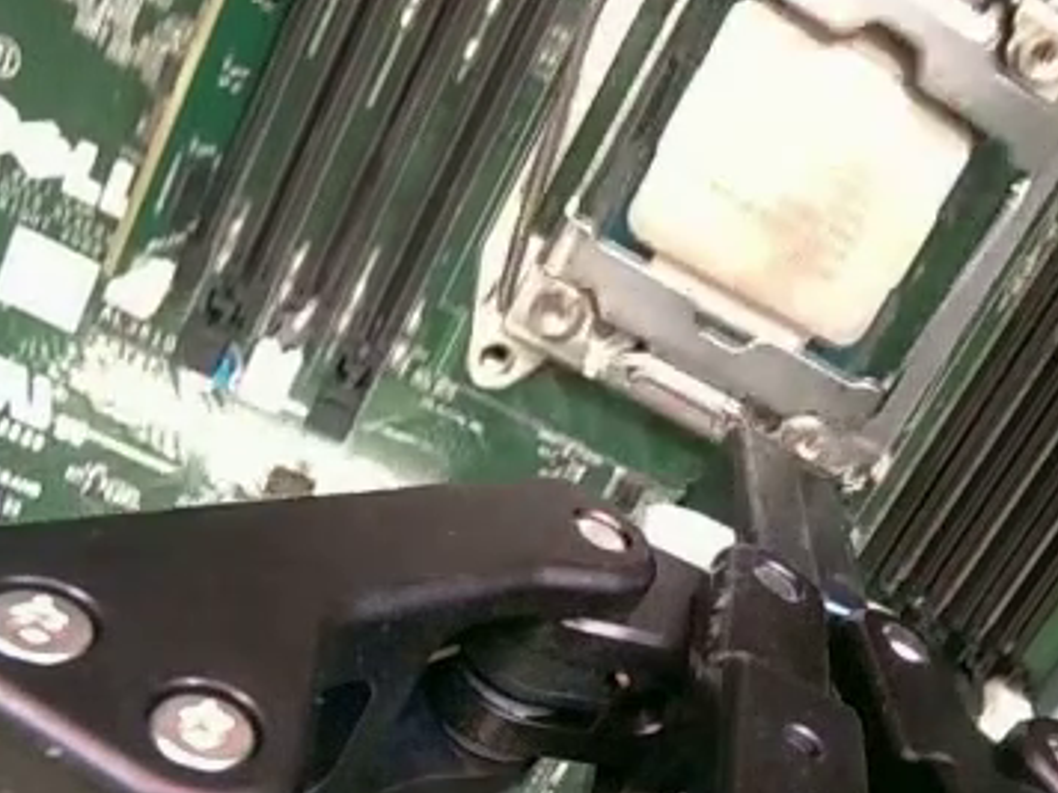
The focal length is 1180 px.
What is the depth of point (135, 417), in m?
0.192
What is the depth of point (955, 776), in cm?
10.0
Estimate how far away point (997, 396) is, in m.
0.204
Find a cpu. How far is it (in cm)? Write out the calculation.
Pixel: (797, 170)
Edges: (734, 295), (873, 43)
Size in pixels = √((873 − 734)² + (295 − 43)²) = 288 px
Real size ≈ 4.3 cm
Distance = focal length × real size / size in pixels = 1180 × 4.3 / 288 = 17.6 cm
